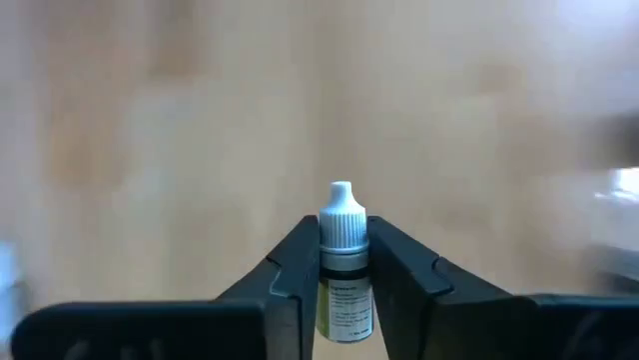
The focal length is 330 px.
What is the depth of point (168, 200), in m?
0.160
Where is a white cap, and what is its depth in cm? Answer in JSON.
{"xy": [342, 215], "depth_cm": 9.3}
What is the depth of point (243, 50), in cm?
16.4
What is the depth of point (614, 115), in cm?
17.8
